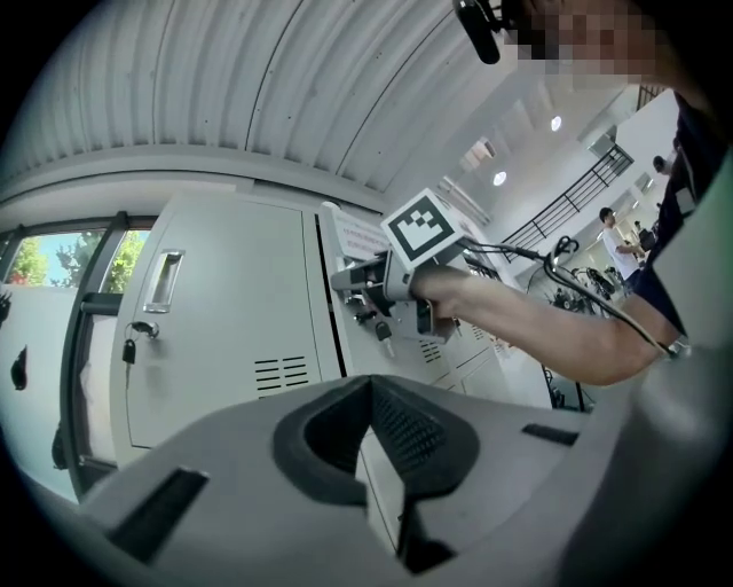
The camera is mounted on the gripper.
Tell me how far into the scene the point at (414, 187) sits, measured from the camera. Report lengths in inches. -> 49.0 inches
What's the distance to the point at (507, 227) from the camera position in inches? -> 109.4 inches
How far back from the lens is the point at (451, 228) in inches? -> 5.6 inches
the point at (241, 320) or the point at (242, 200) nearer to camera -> the point at (241, 320)
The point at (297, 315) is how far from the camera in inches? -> 9.6 inches
